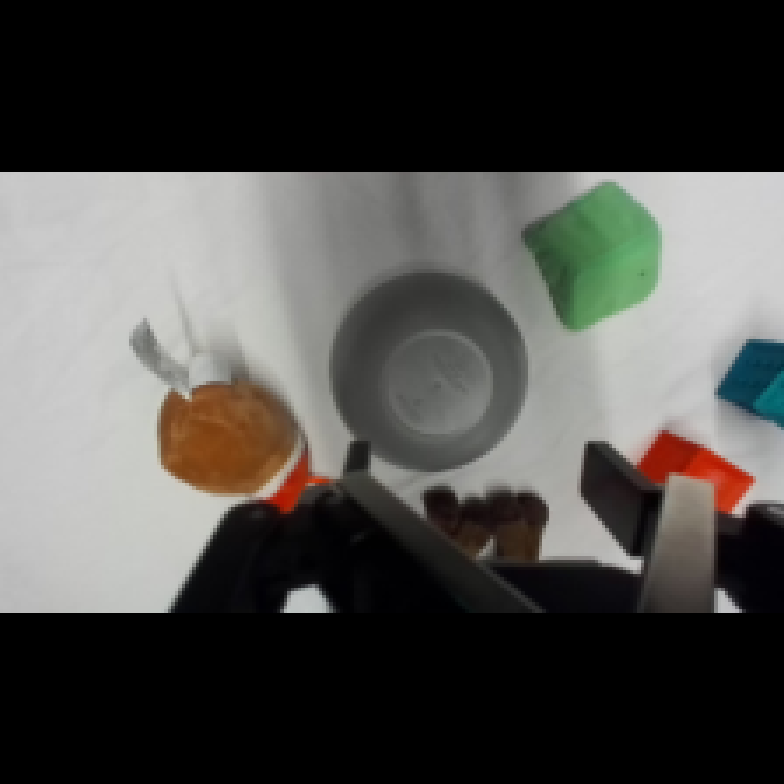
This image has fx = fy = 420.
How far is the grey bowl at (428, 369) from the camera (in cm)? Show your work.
Physical size ≈ 16.2 cm
Opposite edges: (430, 274), (430, 470)
Apparent size = 470 - 274 = 196 px
Depth = focal length * physical size / apparent size = 420 * 16.2 / 196 = 34.7 cm
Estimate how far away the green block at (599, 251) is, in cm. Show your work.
Physical size ≈ 9.8 cm
Opposite edges: (574, 200), (627, 306)
Apparent size = sqrt((627 - 574)^2 + (306 - 200)^2) = 119 px
Depth = focal length * physical size / apparent size = 420 * 9.8 / 119 = 34.6 cm
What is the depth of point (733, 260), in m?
0.376
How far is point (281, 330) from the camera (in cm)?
37.3
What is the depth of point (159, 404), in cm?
38.1
